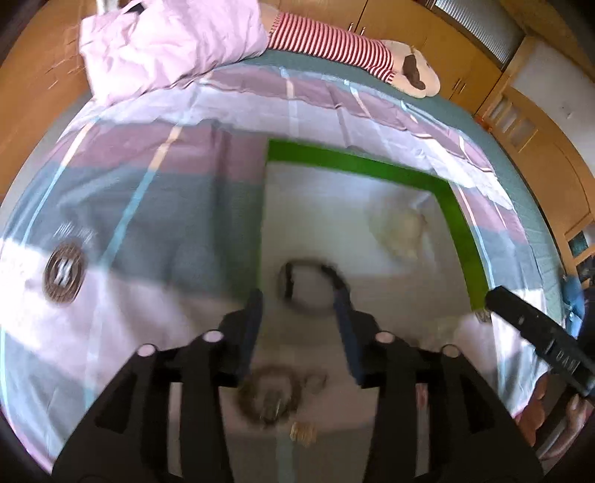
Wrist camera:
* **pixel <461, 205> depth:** 405 millimeters
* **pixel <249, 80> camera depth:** 447 millimeters
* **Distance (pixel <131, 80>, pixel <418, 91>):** 982 millimeters
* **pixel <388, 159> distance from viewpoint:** 404 millimeters
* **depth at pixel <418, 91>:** 707 millimeters
